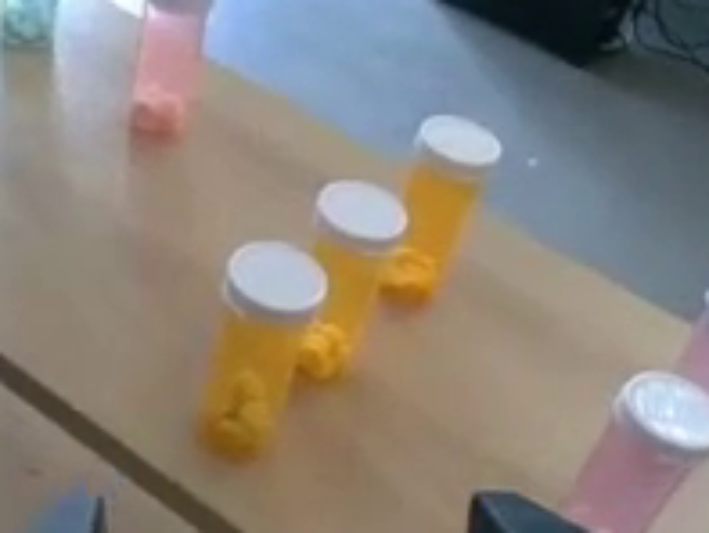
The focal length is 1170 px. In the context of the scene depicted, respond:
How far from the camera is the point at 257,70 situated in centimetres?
247.9

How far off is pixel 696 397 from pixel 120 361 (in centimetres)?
16.3

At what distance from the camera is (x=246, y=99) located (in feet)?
1.591

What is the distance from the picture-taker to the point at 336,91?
249.2 centimetres

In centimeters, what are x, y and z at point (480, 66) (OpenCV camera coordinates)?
(27.0, -44.6, 272.9)

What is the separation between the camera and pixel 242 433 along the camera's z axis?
0.328 metres

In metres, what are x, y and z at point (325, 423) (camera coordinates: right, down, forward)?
(-0.010, 0.048, 0.354)

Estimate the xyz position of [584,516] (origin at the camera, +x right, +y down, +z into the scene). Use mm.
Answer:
(63, 70, 334)

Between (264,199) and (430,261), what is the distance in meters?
0.069

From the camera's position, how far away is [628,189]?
248.6cm

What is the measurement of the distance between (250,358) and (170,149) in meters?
0.157

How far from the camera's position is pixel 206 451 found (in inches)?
13.06

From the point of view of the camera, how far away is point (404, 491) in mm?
342

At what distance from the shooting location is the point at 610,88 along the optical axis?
2807 millimetres

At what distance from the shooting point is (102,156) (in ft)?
1.402

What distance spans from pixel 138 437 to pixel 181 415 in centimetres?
1.6

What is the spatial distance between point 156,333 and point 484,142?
0.396ft
